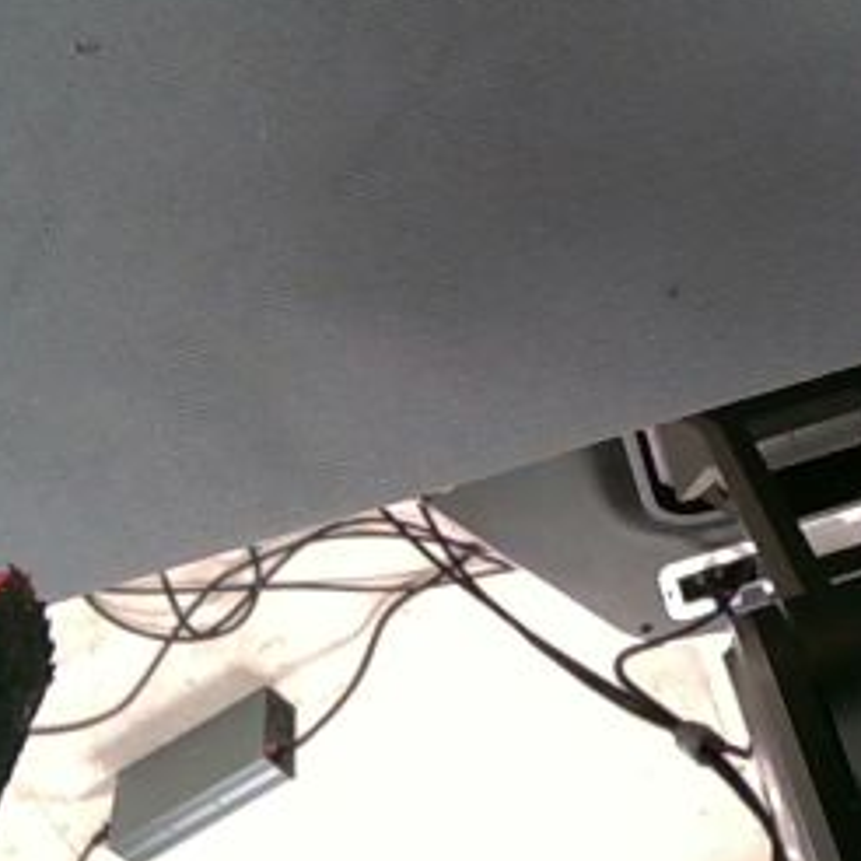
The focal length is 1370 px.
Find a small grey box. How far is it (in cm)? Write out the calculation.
Pixel: (194, 782)
Opposite edges: (110, 831), (293, 722)
Span in pixels = sqrt((293 - 110)^2 + (831 - 722)^2) = 213 px
True span ≈ 23.0 cm
Distance from the camera = focal length * true span / span in pixels = 1370 * 23.0 / 213 = 147.9 cm
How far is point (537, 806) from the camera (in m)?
1.584
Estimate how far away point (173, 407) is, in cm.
21.2
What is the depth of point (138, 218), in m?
0.195
